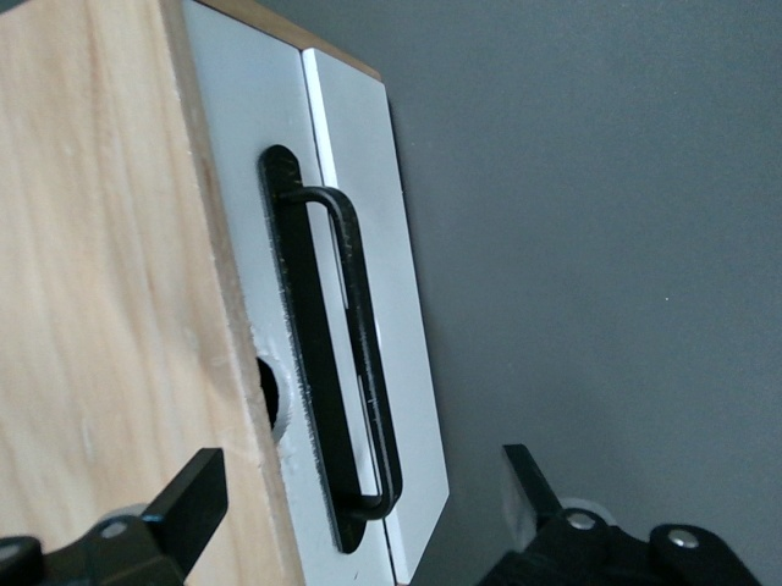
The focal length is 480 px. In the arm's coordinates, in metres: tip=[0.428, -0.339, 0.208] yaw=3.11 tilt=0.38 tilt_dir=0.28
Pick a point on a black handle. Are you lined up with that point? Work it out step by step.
Black handle: pixel (354, 507)
Going straight down, the gripper lands at: (481, 324)
Error right in the picture ≈ -0.033 m
Error up in the picture ≈ -0.059 m
Picture right, in the arm's axes = (cos(yaw), sin(yaw)) = (cos(3.11), sin(3.11)) = (-1.000, 0.032)
Picture up, in the arm's axes = (-sin(yaw), cos(yaw)) = (-0.032, -1.000)
Move = error right × picture right + error up × picture up = -0.033 × (-1.000, 0.032) + (-0.059) × (-0.032, -1.000) = (0.035, 0.058) m
Goal = tip + move = (0.428, -0.339) + (0.035, 0.058) = (0.463, -0.281) m
Length of the move = √(0.035² + 0.058²) = 0.068 m
Lined up (within 0.02 m)? 0.068 ≥ 0.02, so no
